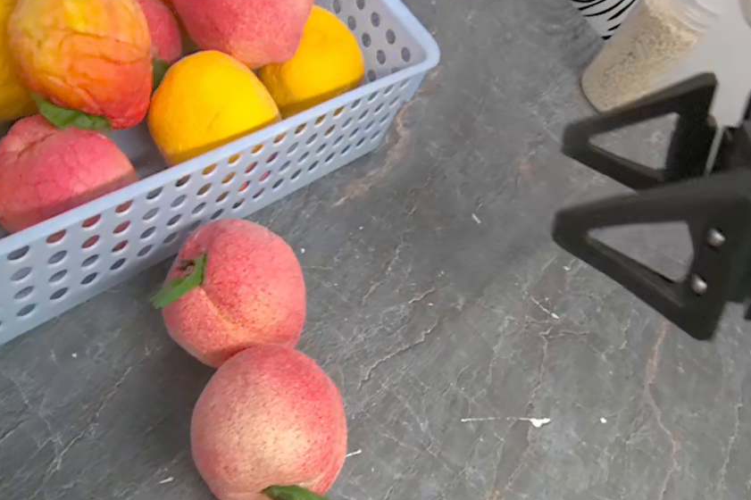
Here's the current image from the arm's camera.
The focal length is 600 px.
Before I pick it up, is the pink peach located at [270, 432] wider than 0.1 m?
Nope.
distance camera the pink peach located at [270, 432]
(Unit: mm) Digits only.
241
